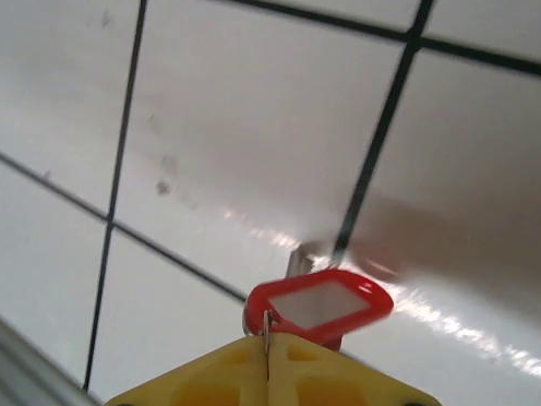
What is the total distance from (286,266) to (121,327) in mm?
96

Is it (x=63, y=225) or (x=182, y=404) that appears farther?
(x=63, y=225)

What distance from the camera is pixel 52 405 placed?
0.788 feet

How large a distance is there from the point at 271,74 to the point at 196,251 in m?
0.073

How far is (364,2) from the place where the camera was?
4.76 inches

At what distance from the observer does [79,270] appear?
20.6 centimetres

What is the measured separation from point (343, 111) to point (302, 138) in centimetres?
1.5

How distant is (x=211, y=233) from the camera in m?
0.163

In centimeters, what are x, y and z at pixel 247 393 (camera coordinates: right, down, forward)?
(-0.4, 3.0, 6.7)

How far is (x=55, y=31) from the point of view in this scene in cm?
18.3

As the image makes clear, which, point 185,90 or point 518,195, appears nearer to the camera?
point 518,195

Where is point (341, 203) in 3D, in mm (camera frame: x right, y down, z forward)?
(22, 0, 136)

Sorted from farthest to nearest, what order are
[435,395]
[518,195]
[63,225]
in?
1. [63,225]
2. [435,395]
3. [518,195]

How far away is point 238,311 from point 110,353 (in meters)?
0.084

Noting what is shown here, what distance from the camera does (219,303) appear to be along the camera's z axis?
0.167m

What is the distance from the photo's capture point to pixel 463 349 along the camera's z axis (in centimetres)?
12.6

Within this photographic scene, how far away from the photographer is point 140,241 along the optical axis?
0.182m

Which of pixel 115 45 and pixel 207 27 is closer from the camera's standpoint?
pixel 207 27

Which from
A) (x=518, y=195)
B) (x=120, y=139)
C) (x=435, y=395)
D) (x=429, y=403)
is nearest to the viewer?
(x=429, y=403)

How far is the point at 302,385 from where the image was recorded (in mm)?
70

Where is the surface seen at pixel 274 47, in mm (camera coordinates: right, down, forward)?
(1, -49, 137)

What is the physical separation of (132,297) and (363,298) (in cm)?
11.2

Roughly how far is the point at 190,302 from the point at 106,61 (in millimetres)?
104
